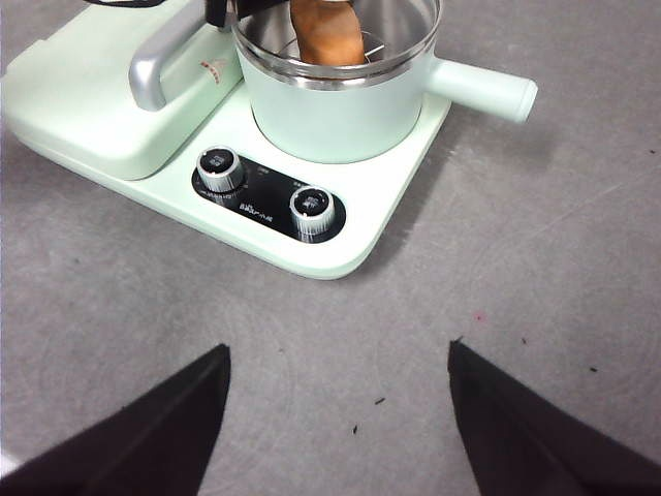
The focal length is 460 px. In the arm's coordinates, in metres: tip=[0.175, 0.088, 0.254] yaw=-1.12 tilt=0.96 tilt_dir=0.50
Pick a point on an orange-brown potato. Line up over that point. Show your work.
Orange-brown potato: at (325, 34)
Going straight down, the gripper lands at: (362, 482)
Offset right in the image ≈ -0.017 m
Offset up in the image ≈ 0.277 m
Image right, in the arm's axes = (cos(yaw), sin(yaw)) = (cos(-1.12), sin(-1.12)) = (0.436, -0.900)
Image up, in the arm's axes = (-sin(yaw), cos(yaw)) = (0.900, 0.436)
Move = offset right · image right + offset up · image up = -0.017 · (0.436, -0.900) + 0.277 · (0.900, 0.436) = (0.242, 0.136) m
Goal = tip + move = (0.175, 0.088) + (0.242, 0.136) = (0.417, 0.224) m
Distance to move = √(0.242² + 0.136²) = 0.278 m
Lined up to begin with (within 0.02 m)? 0.278 ≥ 0.02, so no
